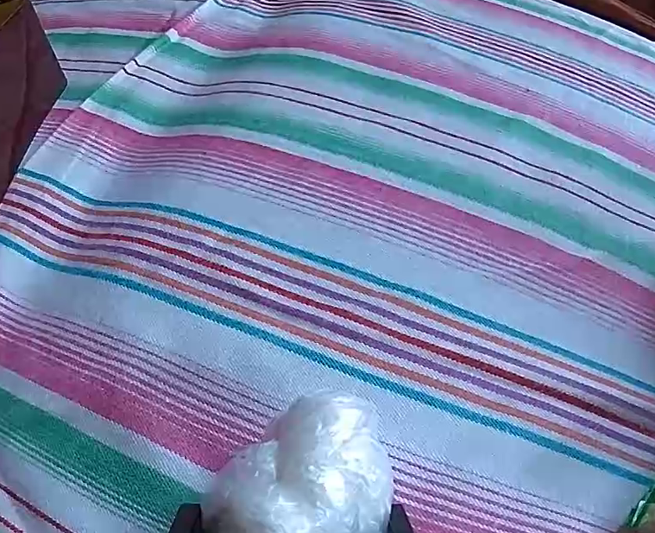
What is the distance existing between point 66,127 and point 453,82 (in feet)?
0.554

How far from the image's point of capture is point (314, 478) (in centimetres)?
9.5

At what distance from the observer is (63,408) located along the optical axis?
132mm

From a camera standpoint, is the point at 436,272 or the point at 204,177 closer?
the point at 436,272

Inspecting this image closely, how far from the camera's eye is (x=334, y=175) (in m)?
0.186

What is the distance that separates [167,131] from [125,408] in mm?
122

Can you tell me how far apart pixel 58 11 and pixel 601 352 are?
0.359 meters

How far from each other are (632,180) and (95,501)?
227mm

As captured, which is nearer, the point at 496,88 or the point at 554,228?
the point at 554,228

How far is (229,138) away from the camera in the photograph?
19.8 cm

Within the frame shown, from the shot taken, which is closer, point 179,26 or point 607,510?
point 607,510

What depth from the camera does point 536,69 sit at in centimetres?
23.9

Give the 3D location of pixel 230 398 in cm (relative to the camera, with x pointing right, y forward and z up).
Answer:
(-2.6, 13.6, -3.5)

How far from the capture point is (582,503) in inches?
4.76

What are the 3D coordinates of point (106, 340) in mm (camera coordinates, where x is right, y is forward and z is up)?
(-65, 145, -20)

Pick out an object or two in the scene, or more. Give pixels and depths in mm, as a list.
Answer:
- striped table [387, 163]: 191 mm

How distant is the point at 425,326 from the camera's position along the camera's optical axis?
15.1 centimetres

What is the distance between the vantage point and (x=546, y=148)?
0.664 feet
